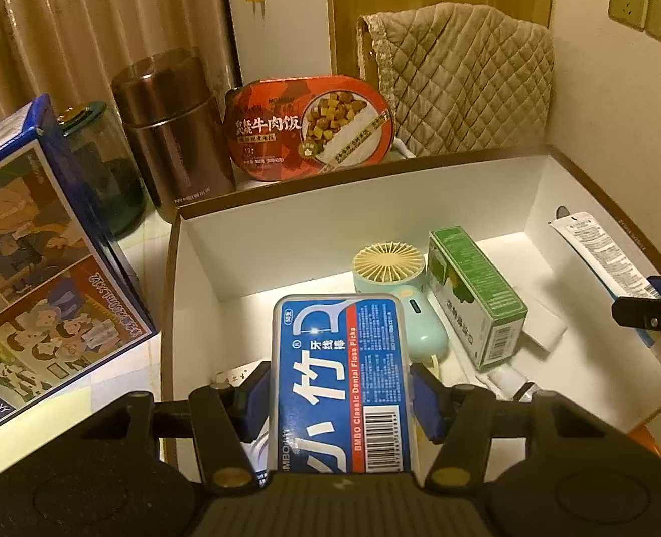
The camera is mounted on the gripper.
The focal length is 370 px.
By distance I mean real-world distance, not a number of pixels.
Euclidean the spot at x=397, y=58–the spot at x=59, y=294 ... 49 centimeters
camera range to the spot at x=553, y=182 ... 31 centimeters
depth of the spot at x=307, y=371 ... 13 centimeters
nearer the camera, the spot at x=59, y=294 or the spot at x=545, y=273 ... the spot at x=59, y=294
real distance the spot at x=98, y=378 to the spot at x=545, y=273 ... 46 centimeters
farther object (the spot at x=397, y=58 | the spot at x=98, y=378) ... the spot at x=397, y=58
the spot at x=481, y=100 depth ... 56 centimeters
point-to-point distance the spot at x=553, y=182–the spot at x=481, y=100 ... 33 centimeters
